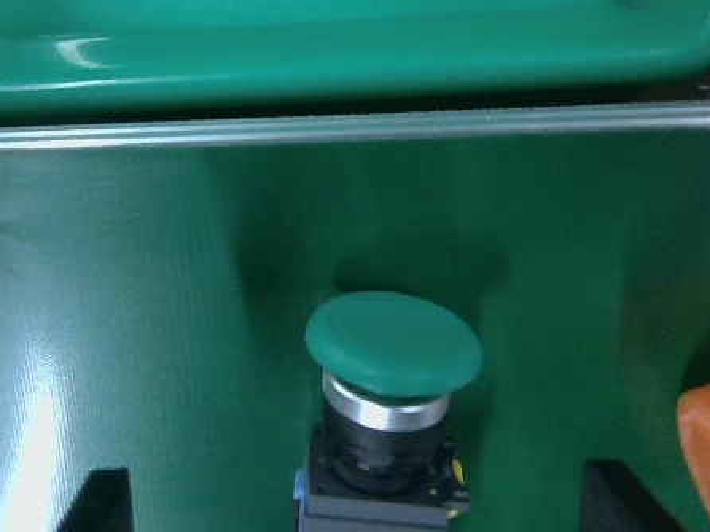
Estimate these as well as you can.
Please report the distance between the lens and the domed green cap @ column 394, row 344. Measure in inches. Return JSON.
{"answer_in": 6.4}
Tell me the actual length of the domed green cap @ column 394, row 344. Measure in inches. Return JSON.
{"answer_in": 1.5}
